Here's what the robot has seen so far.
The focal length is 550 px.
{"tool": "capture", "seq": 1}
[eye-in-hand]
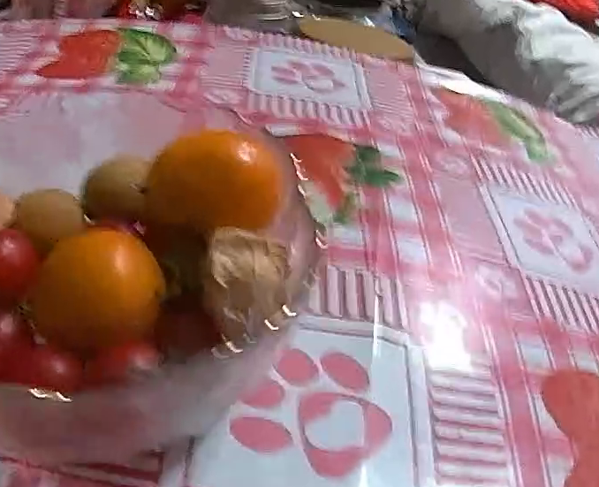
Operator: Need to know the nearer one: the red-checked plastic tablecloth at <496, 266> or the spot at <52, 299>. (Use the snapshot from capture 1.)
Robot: That's the spot at <52, 299>.
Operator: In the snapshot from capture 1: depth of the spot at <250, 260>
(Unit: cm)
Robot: Estimated at 13.0 centimeters.
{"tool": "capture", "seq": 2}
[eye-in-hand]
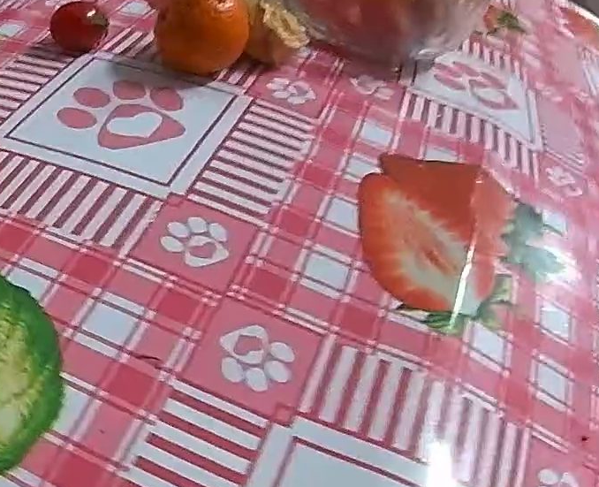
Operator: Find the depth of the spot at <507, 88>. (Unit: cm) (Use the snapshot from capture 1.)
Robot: I'd say 157.9 centimeters.
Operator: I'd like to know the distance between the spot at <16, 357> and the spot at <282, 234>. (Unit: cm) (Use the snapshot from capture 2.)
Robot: About 8.4 centimeters, straight-line.
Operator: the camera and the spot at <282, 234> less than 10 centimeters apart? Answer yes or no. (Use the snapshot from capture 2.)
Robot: No
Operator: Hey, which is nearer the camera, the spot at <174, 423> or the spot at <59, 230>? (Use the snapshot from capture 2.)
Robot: The spot at <174, 423> is closest.
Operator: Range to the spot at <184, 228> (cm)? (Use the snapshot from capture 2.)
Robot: That's 15.8 centimeters.
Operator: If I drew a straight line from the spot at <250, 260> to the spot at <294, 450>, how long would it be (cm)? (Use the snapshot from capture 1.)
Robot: I get 5.2 centimeters.
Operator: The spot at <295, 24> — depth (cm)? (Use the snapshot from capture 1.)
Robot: 48.8 centimeters, roughly.
